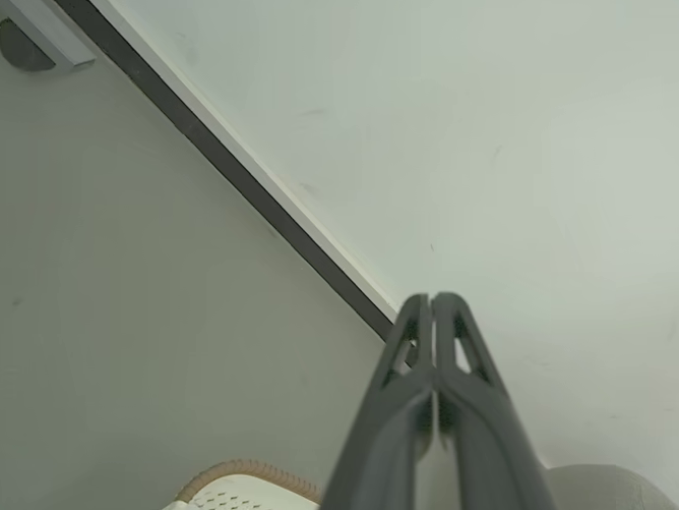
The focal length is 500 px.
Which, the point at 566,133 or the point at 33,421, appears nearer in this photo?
the point at 33,421

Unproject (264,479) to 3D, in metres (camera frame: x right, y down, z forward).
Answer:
(-0.065, 0.199, 0.446)

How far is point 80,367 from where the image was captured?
0.536 metres

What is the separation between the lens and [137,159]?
2.393 feet

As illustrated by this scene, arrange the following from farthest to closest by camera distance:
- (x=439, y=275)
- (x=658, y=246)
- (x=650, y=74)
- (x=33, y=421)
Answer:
(x=439, y=275), (x=658, y=246), (x=650, y=74), (x=33, y=421)

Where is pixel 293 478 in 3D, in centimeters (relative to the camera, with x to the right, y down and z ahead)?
(-4.0, 20.1, 44.8)

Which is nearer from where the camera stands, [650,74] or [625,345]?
[650,74]

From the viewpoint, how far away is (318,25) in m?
0.677

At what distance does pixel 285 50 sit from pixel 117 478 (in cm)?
55.5

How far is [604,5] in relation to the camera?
0.558 meters

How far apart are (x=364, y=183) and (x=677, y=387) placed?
0.655 metres

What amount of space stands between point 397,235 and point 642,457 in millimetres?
672

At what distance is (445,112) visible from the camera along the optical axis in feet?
2.232

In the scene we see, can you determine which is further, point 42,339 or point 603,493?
point 603,493

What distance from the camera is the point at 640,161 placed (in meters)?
0.628

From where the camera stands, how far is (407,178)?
0.747m

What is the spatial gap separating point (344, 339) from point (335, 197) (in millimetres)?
236

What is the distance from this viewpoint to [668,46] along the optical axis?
21.79 inches

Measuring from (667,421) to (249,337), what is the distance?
2.514 ft

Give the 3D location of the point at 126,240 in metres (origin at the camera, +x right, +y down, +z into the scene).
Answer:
(-0.255, -0.017, 0.650)

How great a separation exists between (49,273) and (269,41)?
15.78 inches

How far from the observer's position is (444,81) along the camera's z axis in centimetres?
66.0

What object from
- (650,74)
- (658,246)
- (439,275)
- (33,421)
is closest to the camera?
(33,421)
